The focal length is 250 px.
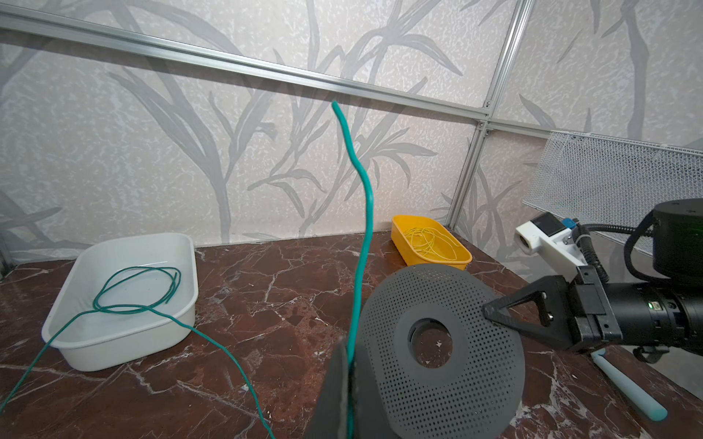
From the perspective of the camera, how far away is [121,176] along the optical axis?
0.512 metres

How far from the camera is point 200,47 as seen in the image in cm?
48.2

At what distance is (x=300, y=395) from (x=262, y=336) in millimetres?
116

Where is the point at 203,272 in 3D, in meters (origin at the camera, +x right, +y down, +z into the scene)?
(-0.312, 0.107, 0.522)

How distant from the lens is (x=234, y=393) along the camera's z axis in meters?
0.335

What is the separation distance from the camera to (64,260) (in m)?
0.495

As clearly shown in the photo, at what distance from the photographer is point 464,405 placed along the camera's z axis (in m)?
0.267

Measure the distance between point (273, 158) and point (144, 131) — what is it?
257 millimetres

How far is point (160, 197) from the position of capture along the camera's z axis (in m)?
0.556

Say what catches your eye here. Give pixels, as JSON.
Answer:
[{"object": "green cable", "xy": [368, 236]}]

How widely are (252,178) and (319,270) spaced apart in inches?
10.88

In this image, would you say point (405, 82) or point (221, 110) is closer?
point (221, 110)

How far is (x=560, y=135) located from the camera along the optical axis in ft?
1.959

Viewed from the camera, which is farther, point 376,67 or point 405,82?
point 405,82

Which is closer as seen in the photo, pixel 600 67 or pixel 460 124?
pixel 600 67

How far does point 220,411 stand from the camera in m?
0.314

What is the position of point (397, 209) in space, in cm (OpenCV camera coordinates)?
(16.5, -3.1, 87.5)

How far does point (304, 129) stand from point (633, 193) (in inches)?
29.37
